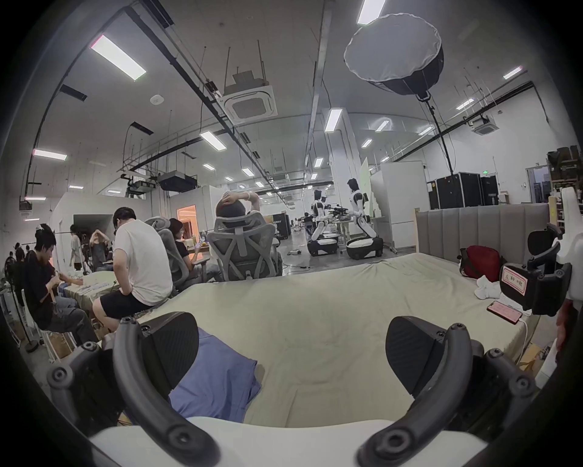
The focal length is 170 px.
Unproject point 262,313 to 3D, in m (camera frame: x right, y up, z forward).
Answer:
(-0.142, -0.379, 0.768)

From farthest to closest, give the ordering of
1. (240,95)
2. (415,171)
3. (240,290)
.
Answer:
1. (415,171)
2. (240,95)
3. (240,290)

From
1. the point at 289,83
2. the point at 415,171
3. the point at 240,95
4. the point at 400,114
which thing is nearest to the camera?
the point at 240,95

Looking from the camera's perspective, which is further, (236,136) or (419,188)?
(236,136)

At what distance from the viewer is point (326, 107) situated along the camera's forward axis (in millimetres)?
5243

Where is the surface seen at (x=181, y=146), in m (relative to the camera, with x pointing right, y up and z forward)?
(-3.251, 2.581, 3.995)

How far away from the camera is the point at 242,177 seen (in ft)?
26.27

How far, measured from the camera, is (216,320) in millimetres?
712

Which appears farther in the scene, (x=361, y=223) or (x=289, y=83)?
(x=289, y=83)

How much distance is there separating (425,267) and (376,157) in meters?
7.54

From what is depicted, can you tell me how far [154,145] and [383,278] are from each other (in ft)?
25.91

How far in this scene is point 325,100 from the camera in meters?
4.82

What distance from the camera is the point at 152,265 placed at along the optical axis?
95.0 cm

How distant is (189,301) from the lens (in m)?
0.96

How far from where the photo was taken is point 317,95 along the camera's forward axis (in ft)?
11.84

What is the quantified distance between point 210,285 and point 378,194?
11.790 ft

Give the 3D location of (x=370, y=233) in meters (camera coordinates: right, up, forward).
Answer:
(1.511, 0.008, 3.104)

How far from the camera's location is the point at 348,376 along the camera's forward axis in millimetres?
326

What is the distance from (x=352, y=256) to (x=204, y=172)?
7.49 metres

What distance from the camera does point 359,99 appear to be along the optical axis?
471.3cm

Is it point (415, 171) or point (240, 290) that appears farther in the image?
point (415, 171)

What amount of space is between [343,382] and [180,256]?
1634 mm

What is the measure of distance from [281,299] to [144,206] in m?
8.08
